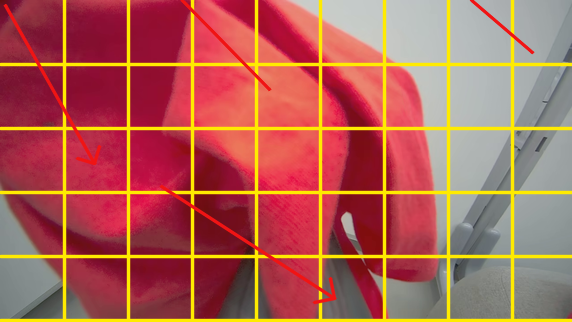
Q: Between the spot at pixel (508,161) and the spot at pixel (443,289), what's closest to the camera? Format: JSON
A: {"estimate": "spot at pixel (508,161)"}
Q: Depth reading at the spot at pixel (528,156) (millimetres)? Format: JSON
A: {"estimate_mm": 476}
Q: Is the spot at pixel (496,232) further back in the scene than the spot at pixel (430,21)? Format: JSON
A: {"estimate": true}
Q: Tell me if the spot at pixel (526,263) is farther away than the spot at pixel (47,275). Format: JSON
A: {"estimate": true}
